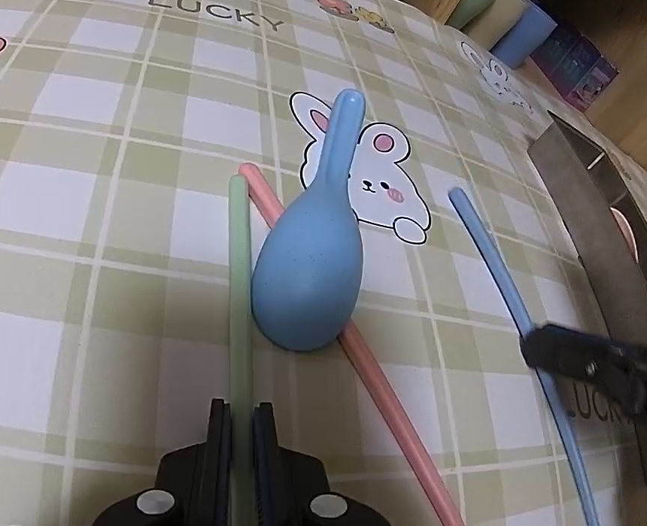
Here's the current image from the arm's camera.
Given the spot at pixel (582, 173) and the spot at pixel (201, 107), return the one farther from the camera.
the spot at pixel (582, 173)
The spot at pixel (362, 418) is how far from the camera in millimeters?
~147 mm
The spot at pixel (515, 503) is how far from the camera in millimeters?
~157 mm
What's the depth of the spot at pixel (502, 293) in this frame in millimeters?
~224 mm
How far from the spot at pixel (201, 107) is the spot at pixel (582, 173) in millimeters?
~267 mm
